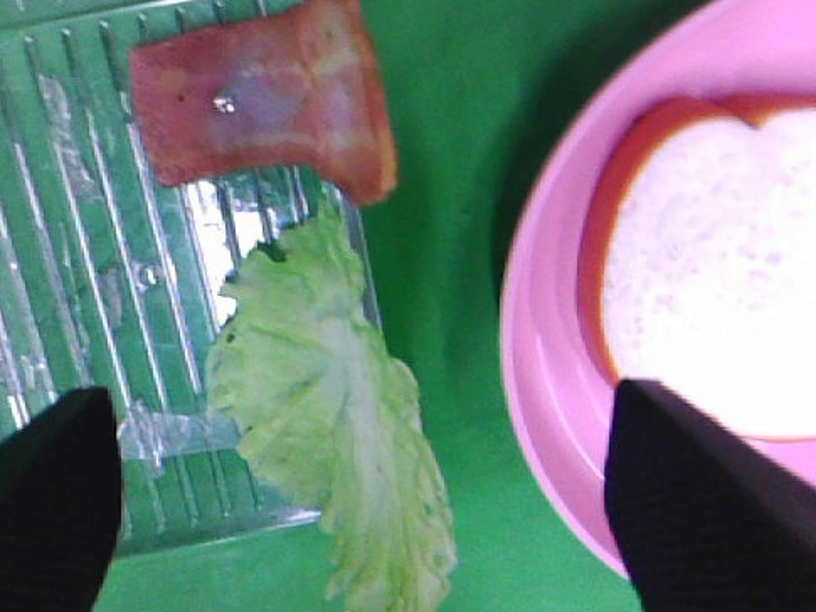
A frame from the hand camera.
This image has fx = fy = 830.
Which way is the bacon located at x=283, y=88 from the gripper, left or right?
left
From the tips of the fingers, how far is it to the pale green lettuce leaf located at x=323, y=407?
13.4 cm
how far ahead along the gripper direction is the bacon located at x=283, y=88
13.2 cm
